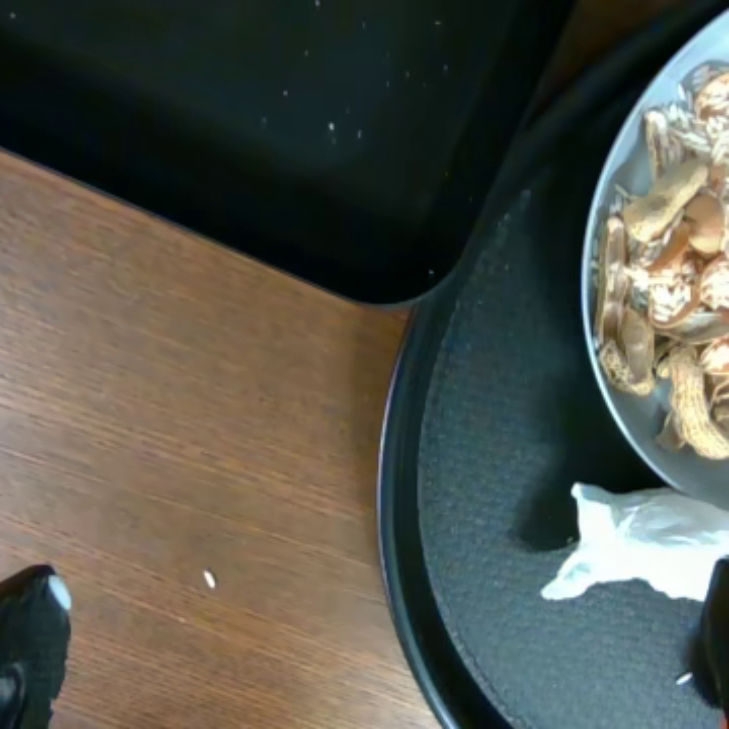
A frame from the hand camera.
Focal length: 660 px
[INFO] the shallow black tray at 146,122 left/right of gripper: left
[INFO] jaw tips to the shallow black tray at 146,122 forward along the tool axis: 152 millimetres
